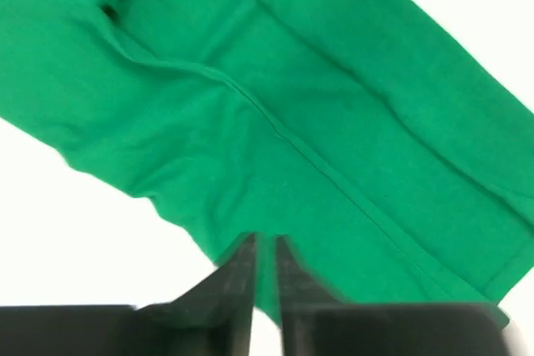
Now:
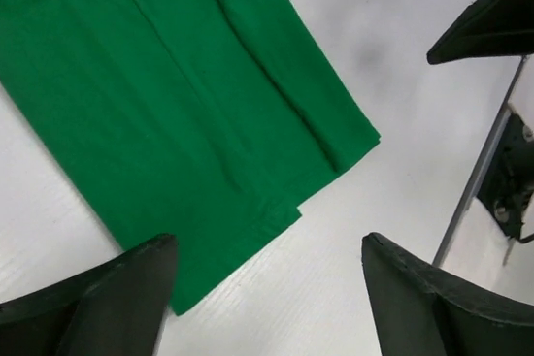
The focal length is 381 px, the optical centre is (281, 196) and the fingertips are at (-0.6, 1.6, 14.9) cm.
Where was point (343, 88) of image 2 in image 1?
out of view
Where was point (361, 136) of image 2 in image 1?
out of view
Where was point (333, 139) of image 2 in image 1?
out of view
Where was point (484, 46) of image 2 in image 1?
out of view
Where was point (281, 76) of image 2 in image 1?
[469, 161]
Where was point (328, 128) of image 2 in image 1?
[533, 200]
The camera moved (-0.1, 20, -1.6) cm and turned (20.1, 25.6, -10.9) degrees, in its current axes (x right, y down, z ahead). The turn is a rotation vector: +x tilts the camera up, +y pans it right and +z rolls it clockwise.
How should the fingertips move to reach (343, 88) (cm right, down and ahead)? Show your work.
Match in image 1: out of view, so can't triangulate
Estimated depth ≈ 36.4 cm
Right of the camera = (x - centre x) · depth / focal length = (343 - 281) · 36.4 / 381 = 5.9 cm
Down from the camera = (y - centre y) · depth / focal length = (88 - 196) · 36.4 / 381 = -10.3 cm
From the fingertips = (right, down, depth) - fingertips = (5.9, -10.3, 36.4) - (-0.6, 1.6, 14.9) = (6.5, -11.9, 21.5) cm
Between the fingers? no
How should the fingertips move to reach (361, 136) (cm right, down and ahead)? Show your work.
Match in image 1: out of view, so can't triangulate
Estimated depth ≈ 36.2 cm
Right of the camera = (x - centre x) · depth / focal length = (361 - 281) · 36.2 / 381 = 7.6 cm
Down from the camera = (y - centre y) · depth / focal length = (136 - 196) · 36.2 / 381 = -5.7 cm
From the fingertips = (right, down, depth) - fingertips = (7.6, -5.7, 36.2) - (-0.6, 1.6, 14.9) = (8.2, -7.3, 21.3) cm
Between the fingers? no
